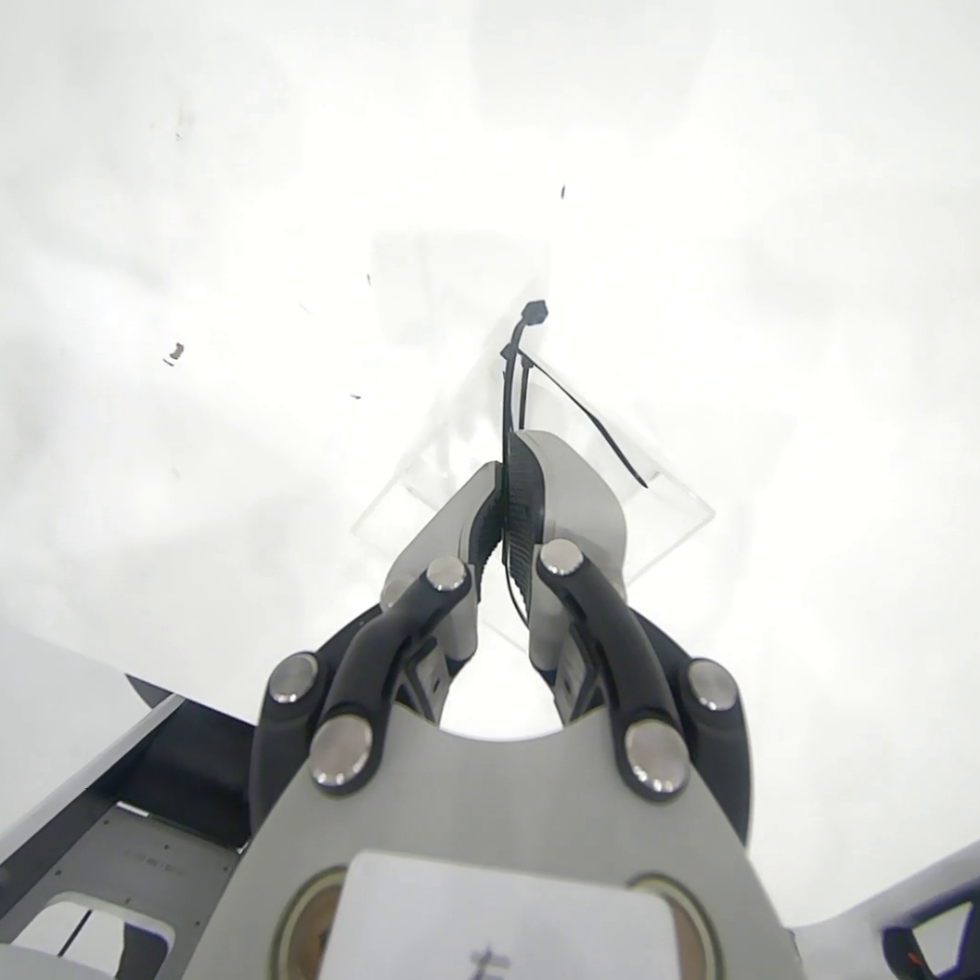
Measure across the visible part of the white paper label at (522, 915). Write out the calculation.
Actual size ≈ 3.5 cm
Endpoints: (336, 915), (671, 915)
Apparent size = 671 - 336 = 335 px
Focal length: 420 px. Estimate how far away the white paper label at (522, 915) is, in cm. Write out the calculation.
Distance from the camera = focal length · actual size / apparent size = 420 · 3.5 / 335 = 4.4 cm
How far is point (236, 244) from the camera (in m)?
0.159
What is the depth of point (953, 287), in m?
0.146
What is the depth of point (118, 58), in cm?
14.0
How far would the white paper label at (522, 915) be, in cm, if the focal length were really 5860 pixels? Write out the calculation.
Distance from the camera = focal length · actual size / apparent size = 5860 · 3.5 / 335 = 61.2 cm
